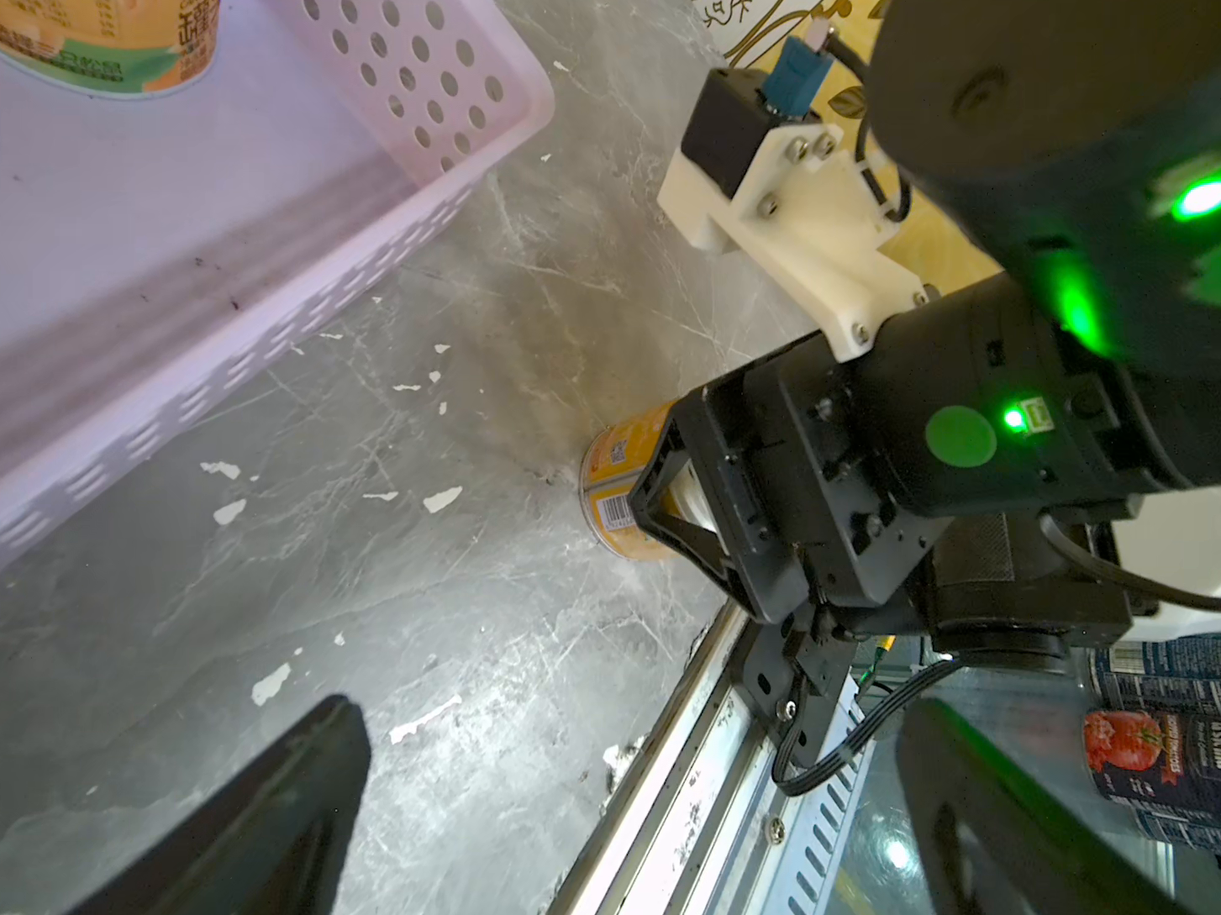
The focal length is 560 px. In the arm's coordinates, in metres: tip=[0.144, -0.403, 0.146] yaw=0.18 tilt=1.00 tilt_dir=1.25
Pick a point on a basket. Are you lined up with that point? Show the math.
Basket: at (73, 259)
Where the gripper would land if lowered vertically: (390, 682)
Gap right in the picture ≈ -0.113 m
Gap up in the picture ≈ 0.119 m
Picture right, in the arm's axes = (cos(yaw), sin(yaw)) = (cos(0.18), sin(0.18)) = (0.984, 0.179)
Picture up, in the arm's axes = (-sin(yaw), cos(yaw)) = (-0.179, 0.984)
Move = gap right × picture right + gap up × picture up = -0.113 × (0.984, 0.179) + 0.119 × (-0.179, 0.984) = (-0.132, 0.097) m
Target = tip + move = (0.144, -0.403) + (-0.132, 0.097) = (0.012, -0.306) m
Length of the move = √((-0.132)² + 0.097²) = 0.164 m
Lined up (within 0.02 m)? 0.164 ≥ 0.02, so no
